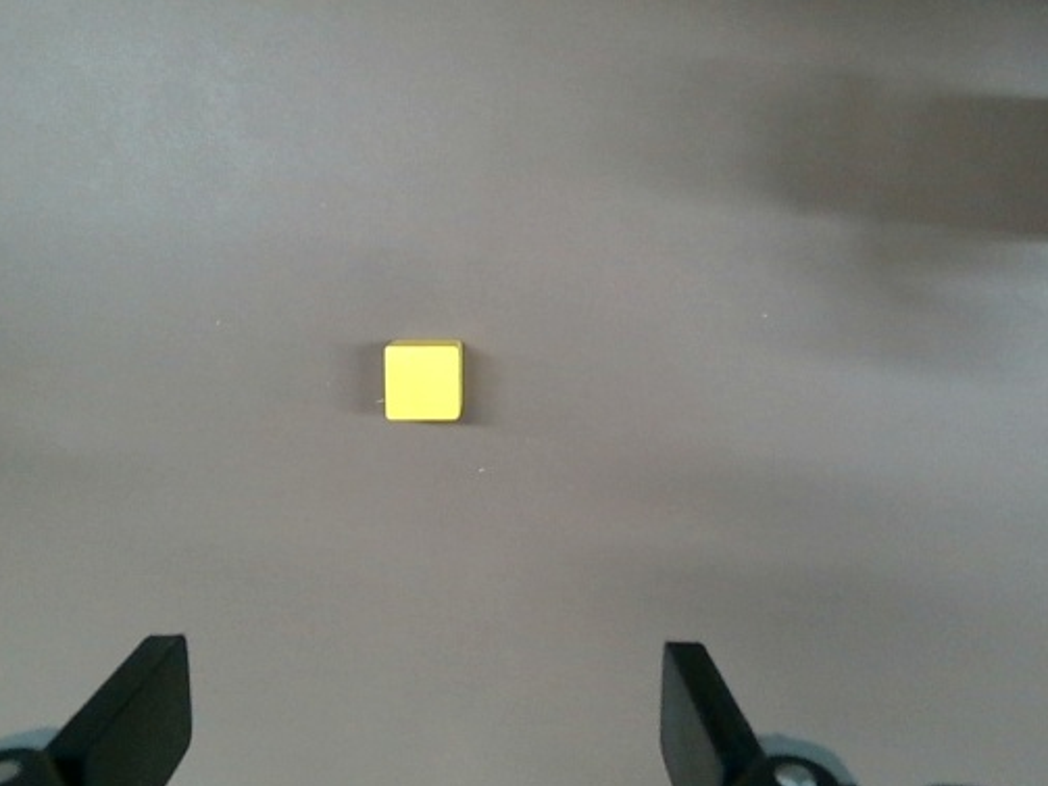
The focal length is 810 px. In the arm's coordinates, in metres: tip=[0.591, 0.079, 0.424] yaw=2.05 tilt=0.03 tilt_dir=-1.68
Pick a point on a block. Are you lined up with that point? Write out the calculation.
Block: at (426, 382)
Where the gripper would land: (479, 391)
Gap right in the image ≈ -0.035 m
Gap up in the image ≈ 0.013 m
Image right, in the arm's axes = (cos(yaw), sin(yaw)) = (cos(2.05), sin(2.05)) = (-0.461, 0.887)
Image up, in the arm's axes = (-sin(yaw), cos(yaw)) = (-0.887, -0.461)
Move = gap right * image right + gap up * image up = -0.035 * (-0.461, 0.887) + 0.013 * (-0.887, -0.461) = (0.005, -0.037) m
Target = tip + move = (0.591, 0.079) + (0.005, -0.037) = (0.596, 0.042) m
Length of the move = sqrt(0.005^2 + (-0.037)^2) = 0.037 m
Lined up (within 0.02 m)? 0.037 >= 0.02, so no
